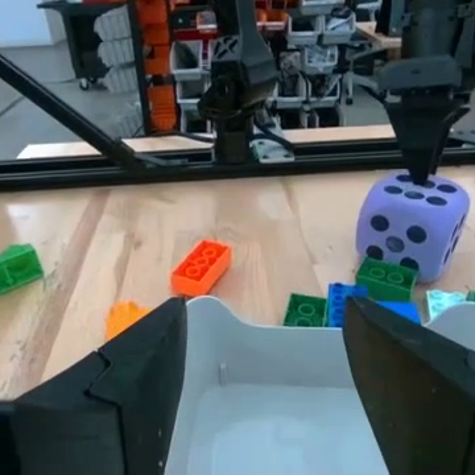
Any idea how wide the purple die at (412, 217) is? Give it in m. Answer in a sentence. From the image, the width of the purple die at (412, 217) is estimated at 0.086 m.
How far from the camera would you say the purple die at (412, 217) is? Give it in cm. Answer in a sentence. In this image, the depth of the purple die at (412, 217) is roughly 36.4 cm.
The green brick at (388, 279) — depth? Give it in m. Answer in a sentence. Relative to the camera, the green brick at (388, 279) sits at a depth of 0.367 m.
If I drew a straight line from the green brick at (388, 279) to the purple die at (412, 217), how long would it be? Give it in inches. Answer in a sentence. The direct distance between the green brick at (388, 279) and the purple die at (412, 217) works out to 2.2 in.
